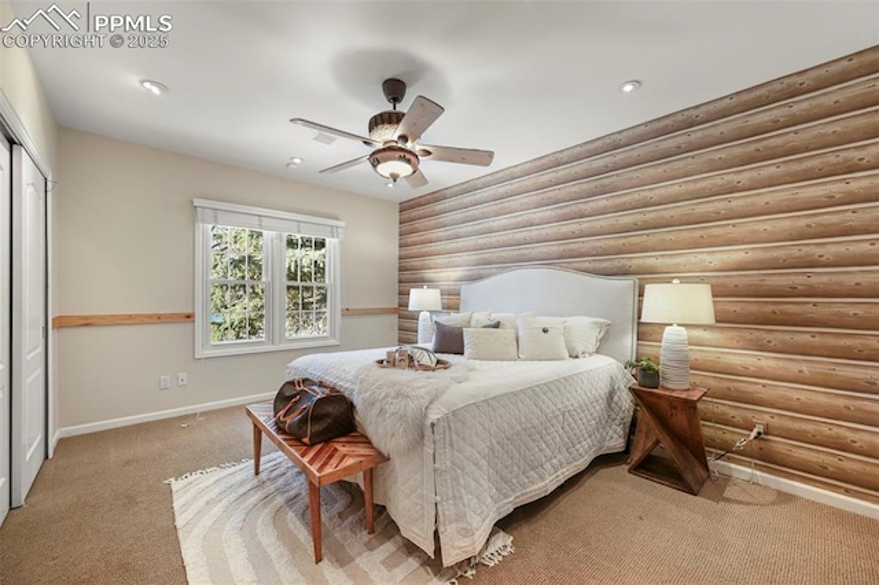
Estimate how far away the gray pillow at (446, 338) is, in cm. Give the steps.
Endpoints: (448, 324), (448, 354)
Real span ≈ 25.4 cm
Apparent span = 354 - 324 = 30 px
Focal length ≈ 370 px
Depth = focal length * real span / apparent span = 370 * 25.4 / 30 = 313.3 cm
